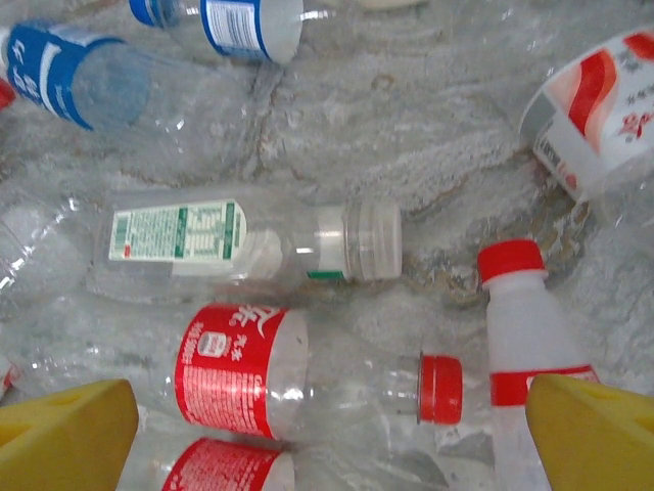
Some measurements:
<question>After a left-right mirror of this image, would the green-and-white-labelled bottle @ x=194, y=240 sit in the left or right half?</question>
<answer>right</answer>
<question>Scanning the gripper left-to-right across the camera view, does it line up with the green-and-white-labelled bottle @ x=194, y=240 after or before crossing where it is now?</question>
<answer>before</answer>
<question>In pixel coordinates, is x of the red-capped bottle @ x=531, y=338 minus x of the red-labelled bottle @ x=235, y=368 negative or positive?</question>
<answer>positive</answer>
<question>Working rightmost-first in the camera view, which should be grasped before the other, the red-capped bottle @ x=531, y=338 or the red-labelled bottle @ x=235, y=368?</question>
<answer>the red-capped bottle</answer>
